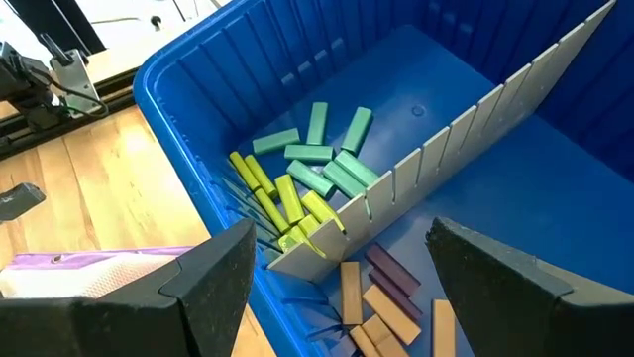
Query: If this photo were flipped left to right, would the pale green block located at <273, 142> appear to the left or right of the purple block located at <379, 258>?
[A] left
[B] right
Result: [B] right
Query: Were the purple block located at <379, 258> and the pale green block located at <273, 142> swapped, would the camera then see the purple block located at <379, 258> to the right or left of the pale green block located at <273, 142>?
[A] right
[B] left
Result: [B] left
